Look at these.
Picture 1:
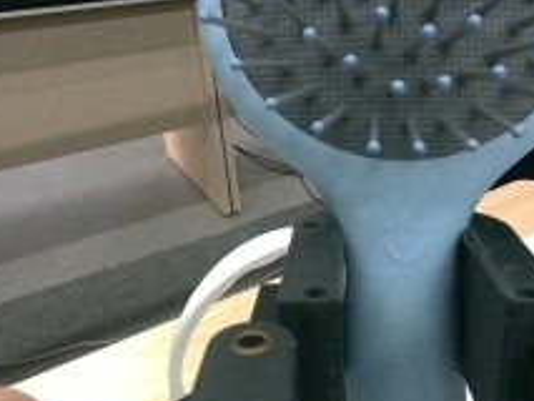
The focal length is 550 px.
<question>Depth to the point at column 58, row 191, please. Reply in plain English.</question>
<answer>The point at column 58, row 191 is at a depth of 84.2 inches.</answer>
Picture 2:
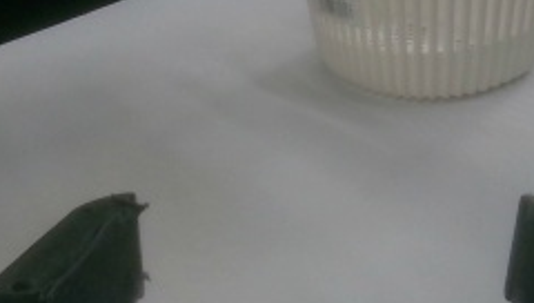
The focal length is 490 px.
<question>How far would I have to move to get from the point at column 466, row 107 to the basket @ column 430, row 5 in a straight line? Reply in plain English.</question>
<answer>In the real scene, the point at column 466, row 107 and the basket @ column 430, row 5 are separated by 2.4 inches, point to point.</answer>
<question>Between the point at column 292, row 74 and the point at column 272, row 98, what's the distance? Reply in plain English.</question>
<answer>The segment joining the point at column 292, row 74 and the point at column 272, row 98 has a length of 1.3 inches.</answer>
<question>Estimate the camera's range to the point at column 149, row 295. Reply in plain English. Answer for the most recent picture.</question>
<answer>The depth at the point at column 149, row 295 is 7.9 inches.</answer>
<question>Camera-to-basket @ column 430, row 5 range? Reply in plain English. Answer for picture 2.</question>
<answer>Along the camera's viewing axis, the basket @ column 430, row 5 is 9.8 inches out.</answer>
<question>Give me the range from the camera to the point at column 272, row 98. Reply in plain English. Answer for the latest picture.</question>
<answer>The depth at the point at column 272, row 98 is 12.4 inches.</answer>
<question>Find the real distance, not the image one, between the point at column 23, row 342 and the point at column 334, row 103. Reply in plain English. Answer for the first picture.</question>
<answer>Taking depth into account, the point at column 23, row 342 and the point at column 334, row 103 are 59.9 inches apart.</answer>
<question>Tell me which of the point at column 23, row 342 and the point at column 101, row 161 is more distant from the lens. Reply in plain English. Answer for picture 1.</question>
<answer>Between the point at column 23, row 342 and the point at column 101, row 161, the one lying at greater depth is the point at column 101, row 161.</answer>
